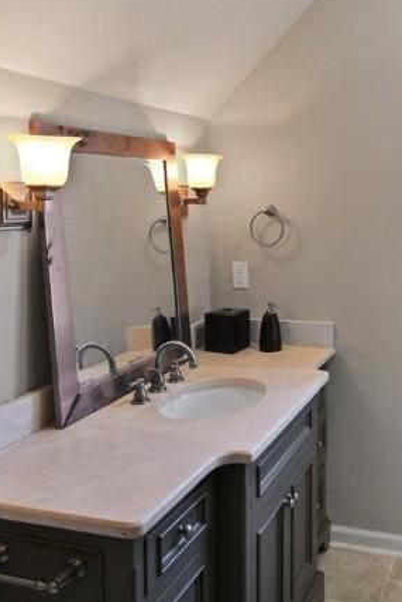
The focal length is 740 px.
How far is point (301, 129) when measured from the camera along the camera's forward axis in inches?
119

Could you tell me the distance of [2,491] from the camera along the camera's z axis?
1675 mm

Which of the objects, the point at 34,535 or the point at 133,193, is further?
the point at 133,193

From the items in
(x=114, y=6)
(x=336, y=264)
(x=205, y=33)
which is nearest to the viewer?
(x=114, y=6)

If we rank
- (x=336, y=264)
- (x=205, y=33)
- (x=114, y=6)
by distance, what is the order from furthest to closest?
(x=336, y=264)
(x=205, y=33)
(x=114, y=6)

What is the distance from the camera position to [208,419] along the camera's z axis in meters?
2.19

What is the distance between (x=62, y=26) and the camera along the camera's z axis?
76.5 inches

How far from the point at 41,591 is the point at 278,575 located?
89 cm

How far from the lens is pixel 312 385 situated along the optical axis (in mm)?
2524

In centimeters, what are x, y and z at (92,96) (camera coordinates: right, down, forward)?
(-34, -65, 233)

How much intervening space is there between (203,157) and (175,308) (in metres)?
0.61

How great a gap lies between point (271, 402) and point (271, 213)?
1.06 meters

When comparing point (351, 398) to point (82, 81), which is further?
point (351, 398)

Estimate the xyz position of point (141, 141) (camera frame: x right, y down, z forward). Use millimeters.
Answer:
(-210, -568, 2612)

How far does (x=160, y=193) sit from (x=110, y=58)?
633 millimetres

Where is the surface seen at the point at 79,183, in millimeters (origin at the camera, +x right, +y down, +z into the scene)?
(-370, -359, 2261)

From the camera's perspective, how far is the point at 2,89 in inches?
75.2

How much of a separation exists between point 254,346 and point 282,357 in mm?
236

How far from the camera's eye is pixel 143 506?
5.17 feet

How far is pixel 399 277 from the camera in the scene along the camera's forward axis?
116 inches

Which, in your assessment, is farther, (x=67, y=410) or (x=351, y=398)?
(x=351, y=398)

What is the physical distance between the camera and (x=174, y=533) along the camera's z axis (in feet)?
5.65

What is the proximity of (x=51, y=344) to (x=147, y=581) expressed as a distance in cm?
74
